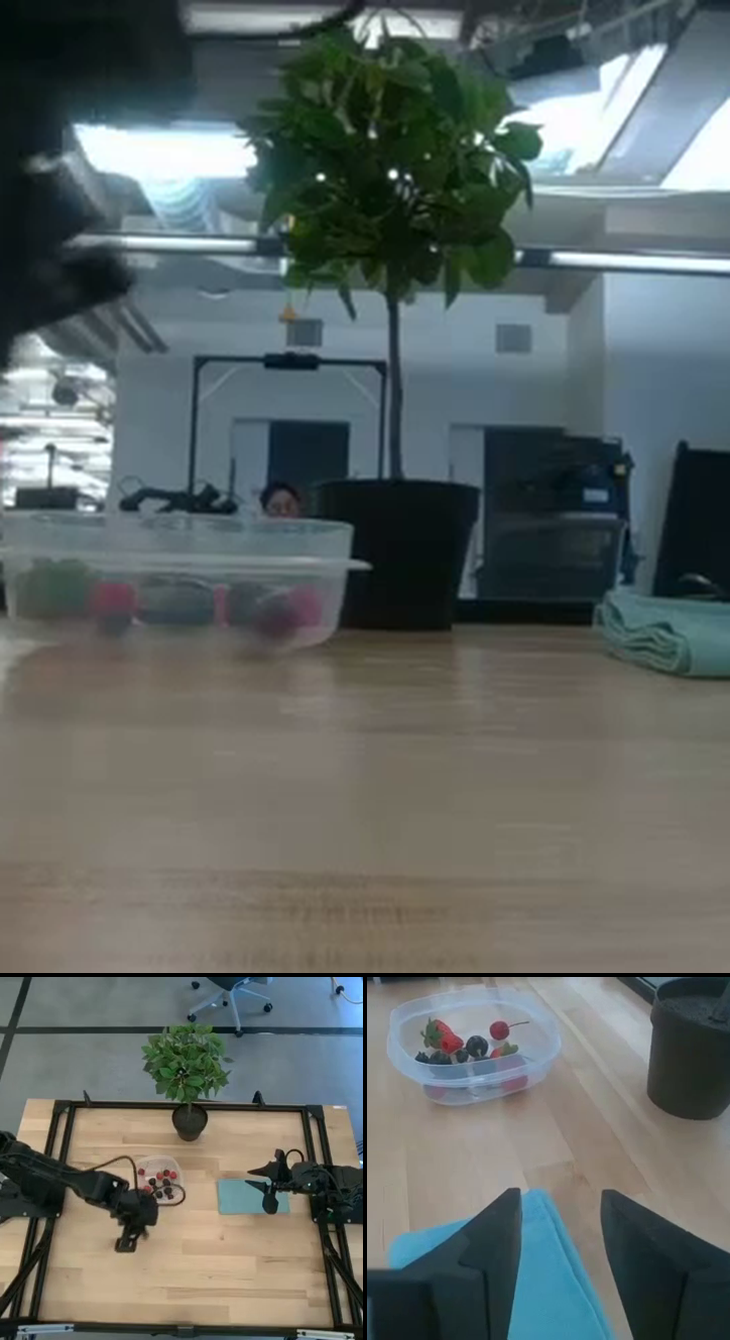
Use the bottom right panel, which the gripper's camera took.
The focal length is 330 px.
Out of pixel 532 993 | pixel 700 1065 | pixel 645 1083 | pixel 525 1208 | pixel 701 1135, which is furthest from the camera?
pixel 532 993

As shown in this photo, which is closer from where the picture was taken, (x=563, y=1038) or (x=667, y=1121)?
(x=667, y=1121)

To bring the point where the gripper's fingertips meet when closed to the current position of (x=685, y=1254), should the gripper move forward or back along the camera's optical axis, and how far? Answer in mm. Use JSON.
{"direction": "back", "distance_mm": 44}

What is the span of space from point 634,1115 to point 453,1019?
0.247 m

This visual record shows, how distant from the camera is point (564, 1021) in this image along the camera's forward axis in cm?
46.4

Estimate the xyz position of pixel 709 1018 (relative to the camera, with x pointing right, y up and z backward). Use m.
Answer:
(0.140, 0.122, -0.293)

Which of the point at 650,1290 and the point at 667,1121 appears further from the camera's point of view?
the point at 667,1121

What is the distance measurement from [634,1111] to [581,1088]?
0.204 ft

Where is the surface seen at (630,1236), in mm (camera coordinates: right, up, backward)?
(21, -20, -85)

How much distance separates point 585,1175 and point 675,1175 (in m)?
0.075

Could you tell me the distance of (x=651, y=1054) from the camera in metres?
0.324

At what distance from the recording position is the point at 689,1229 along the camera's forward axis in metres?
0.238

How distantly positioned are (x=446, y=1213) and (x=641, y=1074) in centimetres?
26.8

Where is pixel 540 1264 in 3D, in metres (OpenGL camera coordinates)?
(-0.005, -0.062, -0.192)

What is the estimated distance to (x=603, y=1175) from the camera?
270 millimetres

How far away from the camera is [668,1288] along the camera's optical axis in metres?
0.067

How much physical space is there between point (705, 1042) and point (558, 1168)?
0.511ft

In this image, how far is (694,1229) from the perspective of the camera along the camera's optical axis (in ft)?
0.782

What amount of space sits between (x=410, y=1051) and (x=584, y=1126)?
0.697 feet

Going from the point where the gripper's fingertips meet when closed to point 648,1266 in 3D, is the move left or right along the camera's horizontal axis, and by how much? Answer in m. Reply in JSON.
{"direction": "right", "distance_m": 0.018}

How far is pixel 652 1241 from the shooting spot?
7.3 cm

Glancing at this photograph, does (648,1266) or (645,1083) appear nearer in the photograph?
(648,1266)

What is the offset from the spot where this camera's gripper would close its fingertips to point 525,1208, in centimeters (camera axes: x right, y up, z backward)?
(-2.0, -1.4, -10.8)

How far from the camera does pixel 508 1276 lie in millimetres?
77

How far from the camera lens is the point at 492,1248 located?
0.065m

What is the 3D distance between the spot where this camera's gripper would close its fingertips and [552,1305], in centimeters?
9.0

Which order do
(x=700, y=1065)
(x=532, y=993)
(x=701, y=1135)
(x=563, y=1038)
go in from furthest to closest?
(x=532, y=993) > (x=563, y=1038) > (x=701, y=1135) > (x=700, y=1065)
